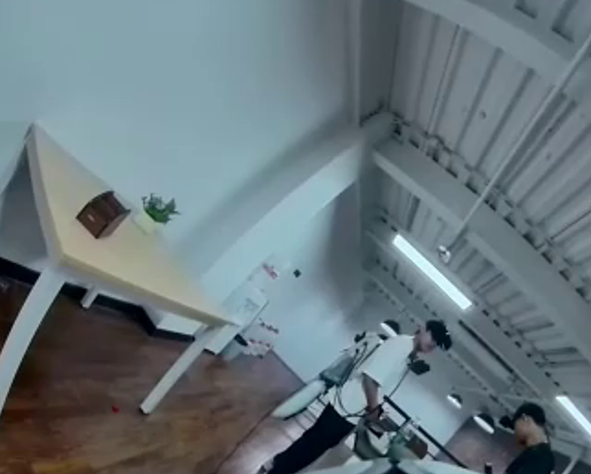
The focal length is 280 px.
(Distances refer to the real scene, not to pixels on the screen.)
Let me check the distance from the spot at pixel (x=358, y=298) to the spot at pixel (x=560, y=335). 3.51 m
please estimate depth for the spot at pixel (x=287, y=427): 2.43 m
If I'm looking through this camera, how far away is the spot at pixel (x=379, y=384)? 1.29 m
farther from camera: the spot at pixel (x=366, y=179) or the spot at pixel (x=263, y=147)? the spot at pixel (x=366, y=179)
